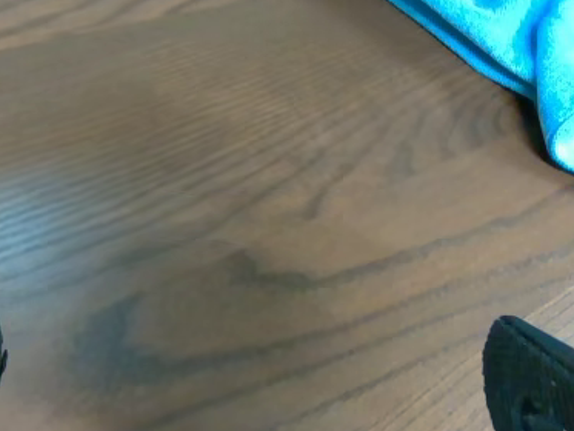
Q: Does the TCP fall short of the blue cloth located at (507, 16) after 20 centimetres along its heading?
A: yep
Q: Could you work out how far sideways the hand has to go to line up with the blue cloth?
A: right by 19.6 centimetres
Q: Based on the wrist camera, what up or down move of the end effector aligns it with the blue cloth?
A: up by 2.1 centimetres
